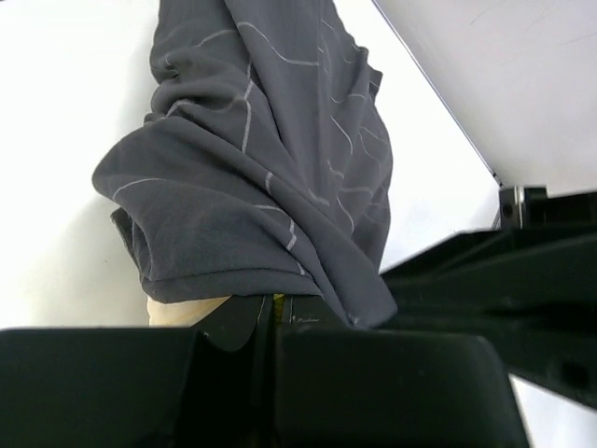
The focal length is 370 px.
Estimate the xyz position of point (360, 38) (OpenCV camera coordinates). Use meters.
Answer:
(0.112, -0.339, 0.655)

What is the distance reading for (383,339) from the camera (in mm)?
34

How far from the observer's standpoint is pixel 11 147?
0.332m

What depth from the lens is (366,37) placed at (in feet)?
2.189

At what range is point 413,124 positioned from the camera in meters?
0.686

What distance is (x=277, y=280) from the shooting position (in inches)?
4.42

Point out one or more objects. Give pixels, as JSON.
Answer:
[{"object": "pale pillow", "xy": [177, 313]}]

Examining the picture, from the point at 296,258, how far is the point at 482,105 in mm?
806

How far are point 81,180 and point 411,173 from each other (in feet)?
1.669

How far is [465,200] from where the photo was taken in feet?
2.380

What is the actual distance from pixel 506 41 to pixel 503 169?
28.2cm

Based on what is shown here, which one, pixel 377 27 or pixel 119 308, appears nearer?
pixel 119 308

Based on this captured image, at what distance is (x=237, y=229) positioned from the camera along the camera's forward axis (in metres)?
0.125

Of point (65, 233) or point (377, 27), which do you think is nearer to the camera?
point (65, 233)

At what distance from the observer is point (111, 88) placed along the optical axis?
1.295 feet

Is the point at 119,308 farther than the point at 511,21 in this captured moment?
No

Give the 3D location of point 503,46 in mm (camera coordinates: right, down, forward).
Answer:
(387, -343, 685)

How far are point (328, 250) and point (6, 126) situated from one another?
0.358 meters
